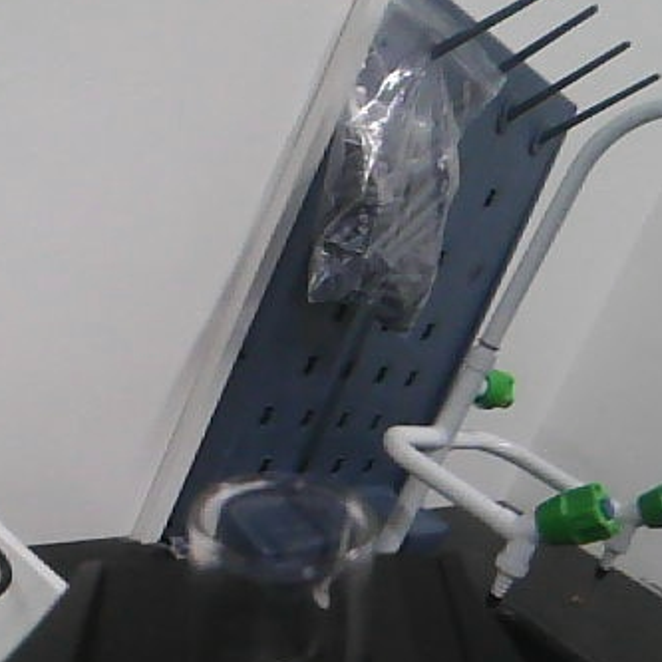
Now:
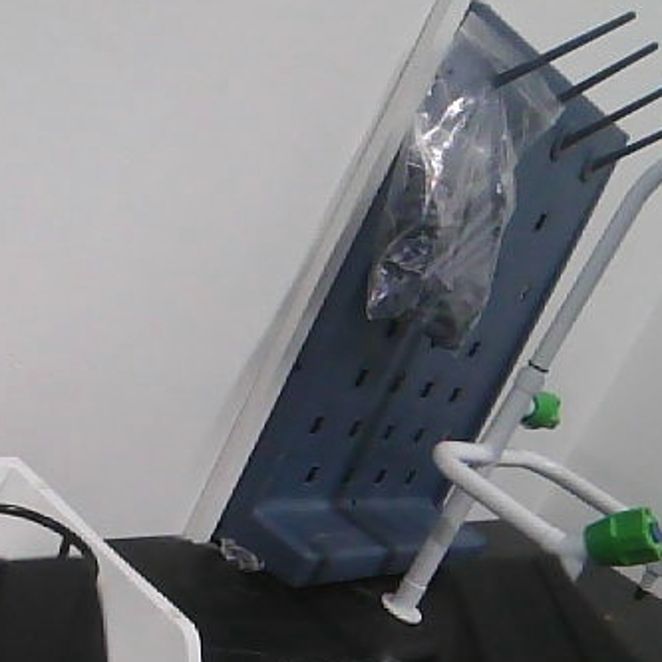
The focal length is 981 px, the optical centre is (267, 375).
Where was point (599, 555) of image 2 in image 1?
[550, 535]
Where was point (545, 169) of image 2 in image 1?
[492, 143]
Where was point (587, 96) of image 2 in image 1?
[529, 64]
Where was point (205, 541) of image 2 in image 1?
[154, 541]
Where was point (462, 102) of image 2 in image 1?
[398, 74]
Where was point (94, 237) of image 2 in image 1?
[12, 228]
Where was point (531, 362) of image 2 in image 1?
[482, 341]
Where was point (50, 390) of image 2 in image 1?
out of view
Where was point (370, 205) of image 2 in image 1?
[308, 185]
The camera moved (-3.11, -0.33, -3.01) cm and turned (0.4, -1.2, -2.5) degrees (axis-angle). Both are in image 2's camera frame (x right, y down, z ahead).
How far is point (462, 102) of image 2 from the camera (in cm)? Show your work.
Same point in image 1: (398, 74)
Lens distortion: small
Without the rotation = (398, 74) rotated by (-0.4, 1.2, 2.5) degrees = (432, 87)
Shift in x = 432 - 462 = -30 px
Pixels from centre = 432 - 267 = 165 px
Depth = (focal length * move right - pixels from centre * move ahead) / shift = (981 * (-3.11) - 165 * (-3.01)) / (-30) = (-3050.91 - (-496.65)) / (-30) = -2554.26 / (-30) = 85.1 cm
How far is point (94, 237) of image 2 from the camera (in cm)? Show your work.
Same point in image 1: (12, 228)
Lens distortion: small
Without the rotation = (12, 228) rotated by (-0.4, 1.2, 2.5) degrees = (41, 225)
Shift in x = 41 - 94 = -53 px
Pixels from centre = 41 - 267 = -226 px
Depth = (focal length * move right - pixels from centre * move ahead) / shift = (981 * (-3.11) - (-226) * (-3.01)) / (-53) = (-3050.91 - 680.26) / (-53) = -3731.17 / (-53) = 70.4 cm
